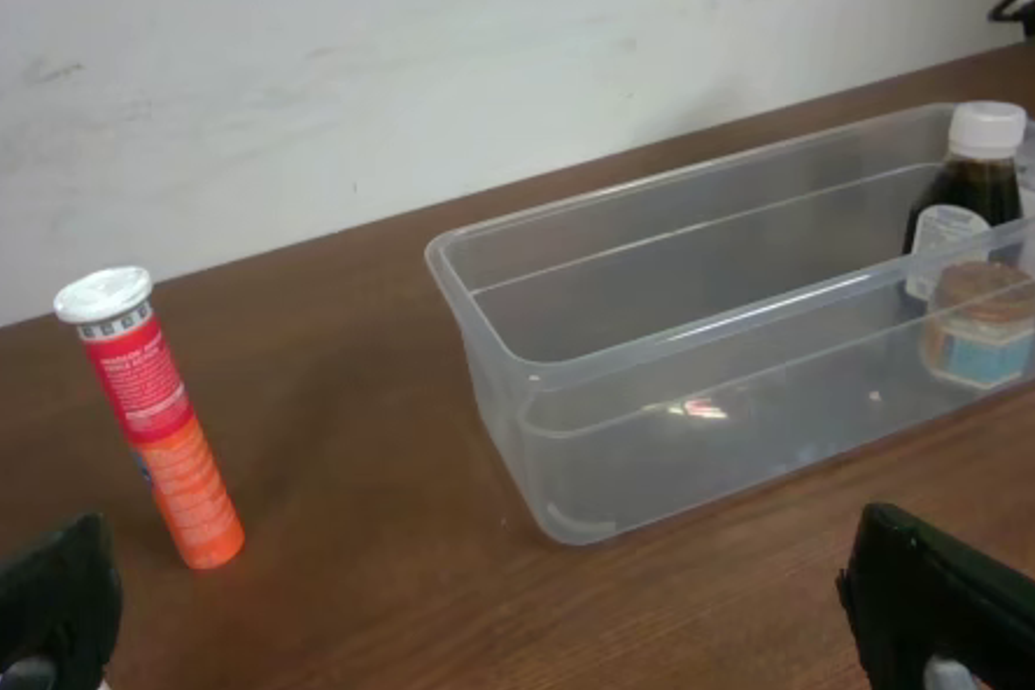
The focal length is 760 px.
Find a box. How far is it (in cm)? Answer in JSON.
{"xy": [677, 353], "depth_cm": 27.4}
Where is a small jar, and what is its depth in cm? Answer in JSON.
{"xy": [982, 311], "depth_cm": 32.9}
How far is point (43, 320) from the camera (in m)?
0.585
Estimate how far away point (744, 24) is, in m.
0.729
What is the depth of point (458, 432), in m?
0.393
